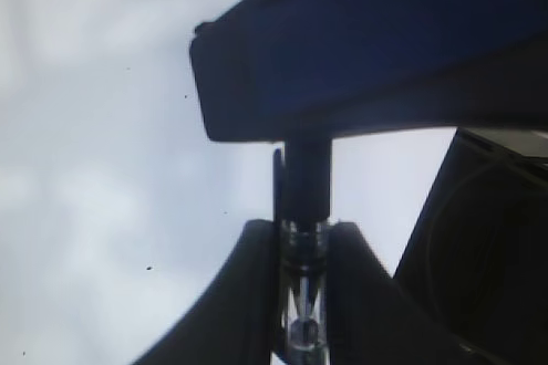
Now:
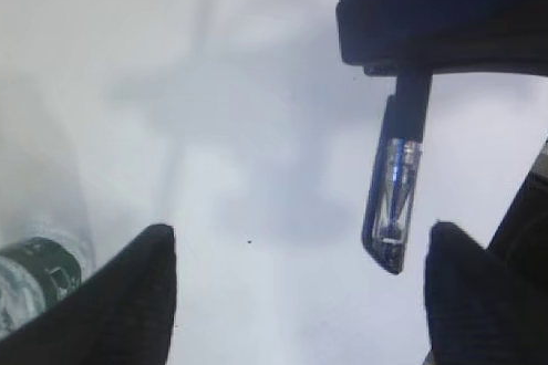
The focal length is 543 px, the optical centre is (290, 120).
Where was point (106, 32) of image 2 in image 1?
out of view
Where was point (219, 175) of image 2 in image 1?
[105, 197]
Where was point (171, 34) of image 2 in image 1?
[19, 33]
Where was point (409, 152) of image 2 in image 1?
[313, 235]
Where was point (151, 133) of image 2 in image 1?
[10, 157]
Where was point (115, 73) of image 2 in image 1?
out of view
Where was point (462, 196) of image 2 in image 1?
[382, 184]
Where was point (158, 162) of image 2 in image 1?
[25, 191]
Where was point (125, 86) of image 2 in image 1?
out of view
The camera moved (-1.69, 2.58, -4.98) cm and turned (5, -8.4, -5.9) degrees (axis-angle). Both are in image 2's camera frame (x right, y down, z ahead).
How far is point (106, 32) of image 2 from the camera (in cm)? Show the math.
Same point in image 1: out of view, so can't triangulate
Depth by eye ≈ 37.6 cm
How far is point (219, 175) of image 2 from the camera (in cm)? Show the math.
Same point in image 1: (105, 197)
Lens distortion: small
With the camera's turn undone = (105, 197) rotated by (-5, 8.4, 5.9) degrees = (179, 227)
Disparity in y = 227 − 175 = 52 px
Pixels from centre = 227 − 120 = 107 px
Depth = (focal length × move down − pixels from centre × move ahead) ÷ disparity = (543 × 2.58 − 107 × (-4.98)) ÷ 52 = (1400.94 − (-532.86)) ÷ 52 = 1933.8 ÷ 52 = 37.2 cm
